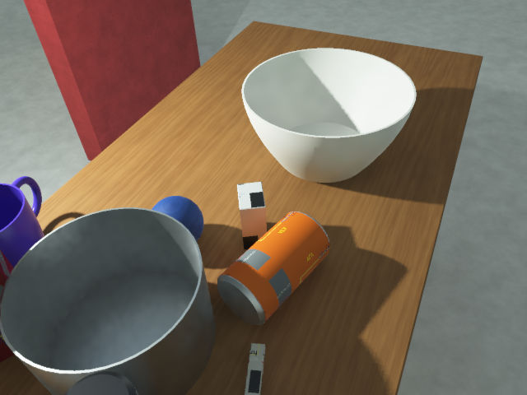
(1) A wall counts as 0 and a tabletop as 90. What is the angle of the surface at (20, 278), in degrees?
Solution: 0 degrees
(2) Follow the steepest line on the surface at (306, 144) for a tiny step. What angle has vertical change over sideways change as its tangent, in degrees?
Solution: 79 degrees
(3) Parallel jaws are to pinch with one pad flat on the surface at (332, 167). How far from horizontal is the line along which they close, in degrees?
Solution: 25 degrees
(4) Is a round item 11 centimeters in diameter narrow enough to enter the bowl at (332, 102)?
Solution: yes
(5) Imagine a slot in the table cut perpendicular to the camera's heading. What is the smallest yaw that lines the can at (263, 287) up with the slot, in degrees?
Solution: 50 degrees
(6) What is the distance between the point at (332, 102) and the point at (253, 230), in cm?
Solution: 30 centimeters
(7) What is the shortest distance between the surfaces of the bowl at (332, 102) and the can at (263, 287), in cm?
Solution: 8 centimeters
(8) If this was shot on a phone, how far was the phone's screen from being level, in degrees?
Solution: 46 degrees
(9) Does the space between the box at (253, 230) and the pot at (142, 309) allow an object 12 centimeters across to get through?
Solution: no
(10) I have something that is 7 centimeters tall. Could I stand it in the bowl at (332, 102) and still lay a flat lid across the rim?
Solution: yes
